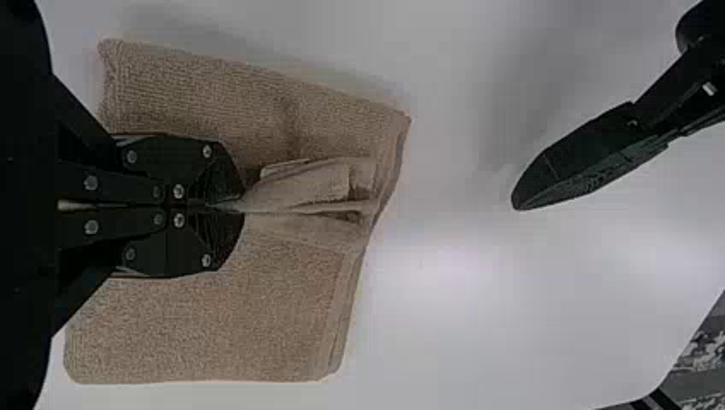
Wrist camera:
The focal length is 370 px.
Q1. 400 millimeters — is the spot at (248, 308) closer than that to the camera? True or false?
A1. true

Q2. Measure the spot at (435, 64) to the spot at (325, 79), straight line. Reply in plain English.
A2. Roughly 74 millimeters in a straight line.

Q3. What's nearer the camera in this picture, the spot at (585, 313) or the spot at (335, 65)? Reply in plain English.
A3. That's the spot at (335, 65).

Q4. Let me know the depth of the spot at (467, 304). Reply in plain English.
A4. Approximately 358 millimeters.

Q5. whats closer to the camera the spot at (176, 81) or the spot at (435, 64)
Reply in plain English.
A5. The spot at (176, 81) is closer to the camera.

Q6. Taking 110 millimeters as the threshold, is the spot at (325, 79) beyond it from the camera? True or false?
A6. true

